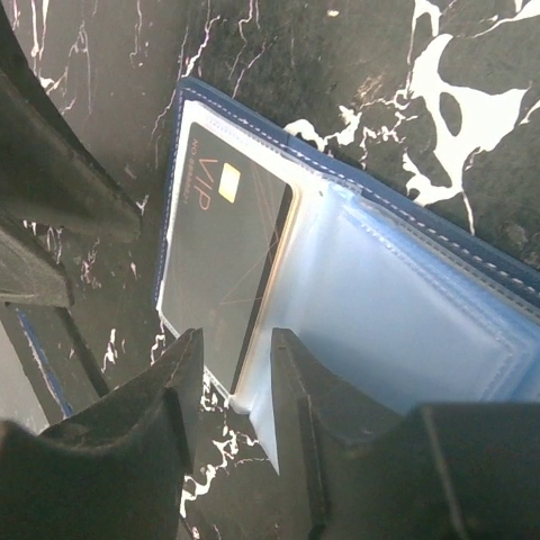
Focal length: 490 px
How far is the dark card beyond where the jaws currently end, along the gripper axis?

1.4 inches

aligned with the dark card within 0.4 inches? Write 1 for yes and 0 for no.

0

